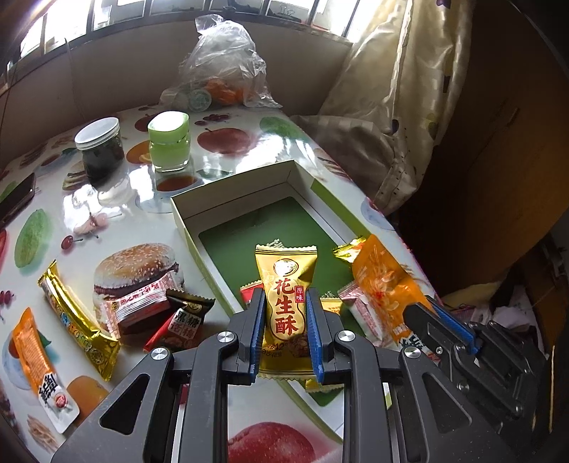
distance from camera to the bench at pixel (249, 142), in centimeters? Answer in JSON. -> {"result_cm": 31.2}
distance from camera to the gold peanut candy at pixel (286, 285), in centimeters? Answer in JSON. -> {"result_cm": 11.6}
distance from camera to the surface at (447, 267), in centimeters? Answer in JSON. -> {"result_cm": 72.1}
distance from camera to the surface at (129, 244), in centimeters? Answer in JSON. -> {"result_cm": 17.5}
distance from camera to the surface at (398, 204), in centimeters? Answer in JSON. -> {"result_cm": 54.7}
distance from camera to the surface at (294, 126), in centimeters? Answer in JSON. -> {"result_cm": 37.7}
